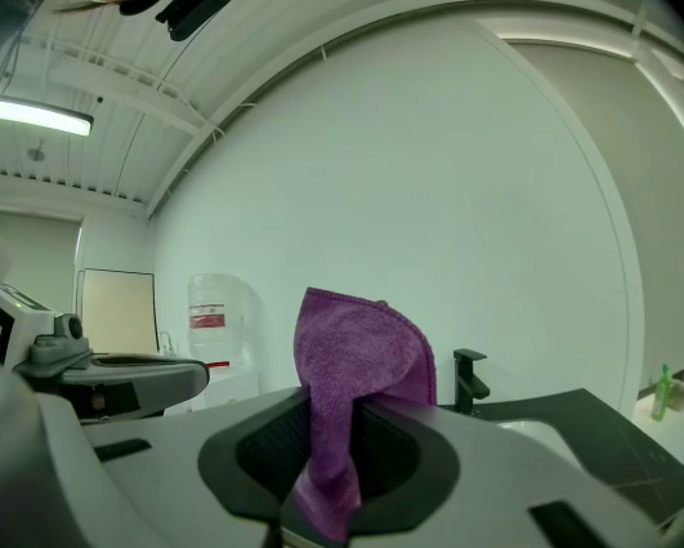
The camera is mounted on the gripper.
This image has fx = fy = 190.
Which one is closer up, the cloth near [358, 364] or the spot at pixel [334, 191]?
Options: the spot at pixel [334, 191] | the cloth near [358, 364]
Answer:
the cloth near [358, 364]
Which one is closer up, the spot at pixel [268, 402] or the spot at pixel [369, 125]?
Options: the spot at pixel [369, 125] | the spot at pixel [268, 402]
Answer:
the spot at pixel [268, 402]
Which one is closer up, the spot at pixel [223, 235] or the spot at pixel [370, 136]?
Options: the spot at pixel [223, 235] | the spot at pixel [370, 136]
Answer:
the spot at pixel [370, 136]
depth from camera for the spot at pixel [298, 439]
Options: 0.034 m | 0.050 m | 0.024 m | 0.073 m
Answer:
0.073 m
Estimate the distance between the camera and the spot at pixel [327, 444].
Options: 0.077 m | 0.116 m
Answer:
0.077 m
